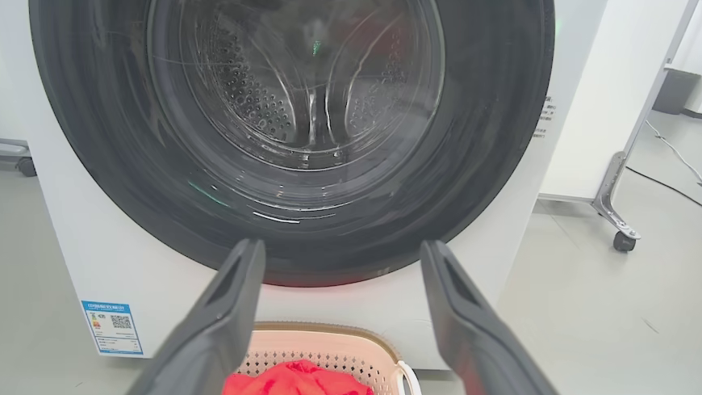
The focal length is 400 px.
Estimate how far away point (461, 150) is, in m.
0.40
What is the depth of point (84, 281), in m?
0.51
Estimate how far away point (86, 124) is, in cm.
37.7
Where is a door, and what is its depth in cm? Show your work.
Location: (75, 104)
Edges: (47, 94), (544, 94)
Apparent size = 544 − 47 = 497 px
True size ≈ 45.7 cm
Distance from the camera = focal length × true size ÷ apparent size = 400 × 45.7 ÷ 497 = 36.8 cm
